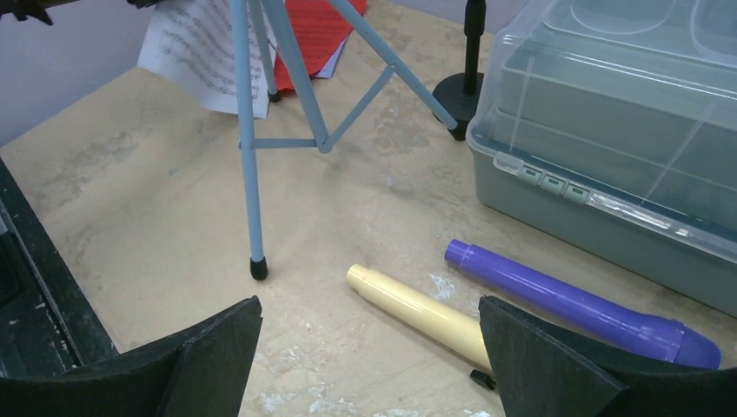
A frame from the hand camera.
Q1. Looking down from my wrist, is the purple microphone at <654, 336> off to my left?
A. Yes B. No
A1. B.

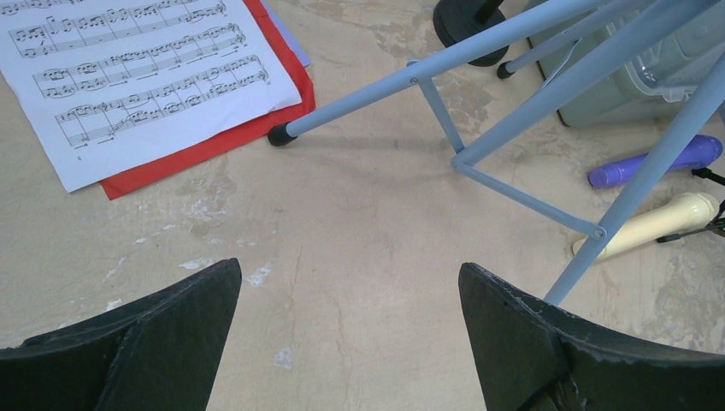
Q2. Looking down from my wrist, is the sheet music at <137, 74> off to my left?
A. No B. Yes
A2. B.

